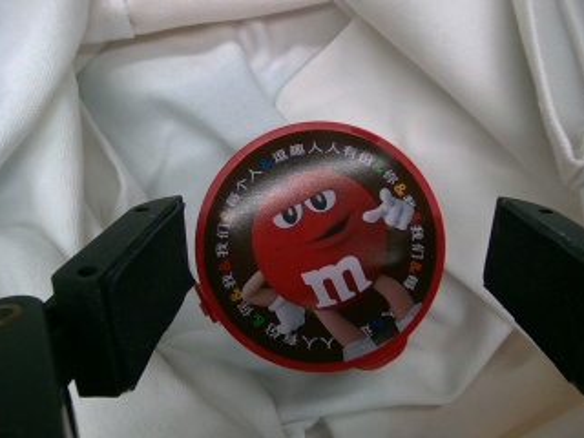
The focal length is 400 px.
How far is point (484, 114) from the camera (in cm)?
15.6
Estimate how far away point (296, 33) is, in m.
0.185
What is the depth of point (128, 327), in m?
0.072
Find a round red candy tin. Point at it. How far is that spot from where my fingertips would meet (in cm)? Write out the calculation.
Where the fingertips would meet: at (347, 226), depth ≈ 11.2 cm
Round red candy tin: at (322, 227), depth ≈ 8.9 cm
Forward = object depth − fingertip depth = 8.9 − 11.2 = -2.3 cm
Right of the fingertips ≈ -0.8 cm
Down from the fingertips ≈ 0.0 cm
Straight-line distance = √(forward² + right² + down²) = √((-2.3)² + (-0.8)² + 0.0²) = 2.4 cm
